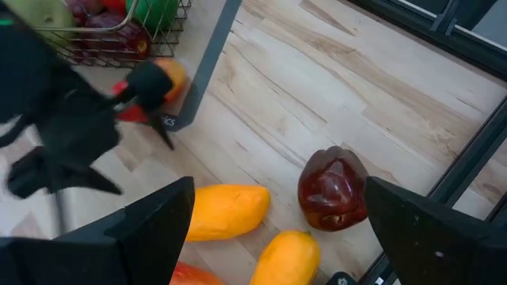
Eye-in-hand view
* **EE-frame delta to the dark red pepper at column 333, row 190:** 61 mm to the right; 67 mm down; 111 mm forward.
